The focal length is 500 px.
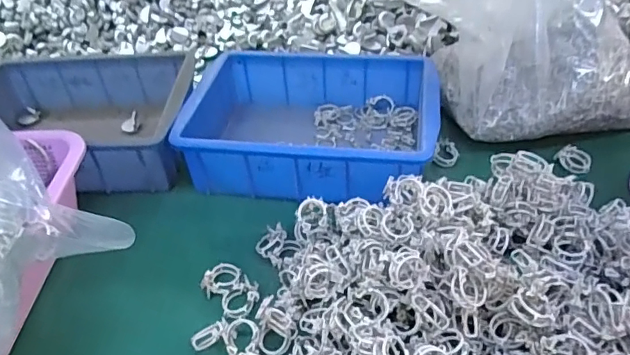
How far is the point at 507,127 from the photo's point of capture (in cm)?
50.2

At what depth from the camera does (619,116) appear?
50.3 cm

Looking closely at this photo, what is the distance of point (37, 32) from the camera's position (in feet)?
2.32

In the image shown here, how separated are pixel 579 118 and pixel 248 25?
0.49 m

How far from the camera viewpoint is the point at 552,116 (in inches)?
19.15

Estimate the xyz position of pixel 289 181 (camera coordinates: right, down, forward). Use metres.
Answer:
(-0.024, 0.004, 0.477)

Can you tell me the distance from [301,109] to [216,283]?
264 millimetres

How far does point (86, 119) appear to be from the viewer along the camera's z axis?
62.8cm

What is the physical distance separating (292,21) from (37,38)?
0.36 meters

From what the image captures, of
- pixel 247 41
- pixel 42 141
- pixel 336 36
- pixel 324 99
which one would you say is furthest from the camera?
pixel 247 41

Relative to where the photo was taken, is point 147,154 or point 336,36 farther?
point 336,36

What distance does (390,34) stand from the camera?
2.104ft

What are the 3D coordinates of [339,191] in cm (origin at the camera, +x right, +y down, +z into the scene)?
(2.2, 1.3, 46.8)

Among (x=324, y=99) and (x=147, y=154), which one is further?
(x=324, y=99)

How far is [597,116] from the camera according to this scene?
0.50 metres

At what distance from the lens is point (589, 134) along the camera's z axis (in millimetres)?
535

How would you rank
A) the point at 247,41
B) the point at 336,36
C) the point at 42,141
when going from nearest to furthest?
1. the point at 42,141
2. the point at 336,36
3. the point at 247,41

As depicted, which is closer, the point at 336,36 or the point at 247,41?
the point at 336,36

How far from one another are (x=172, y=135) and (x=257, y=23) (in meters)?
0.36

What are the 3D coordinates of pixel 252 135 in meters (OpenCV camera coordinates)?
(-0.071, -0.048, 0.570)

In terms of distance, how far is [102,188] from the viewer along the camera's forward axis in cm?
50.3

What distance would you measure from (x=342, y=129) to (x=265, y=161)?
0.418ft

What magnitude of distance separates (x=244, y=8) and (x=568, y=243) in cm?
61.0
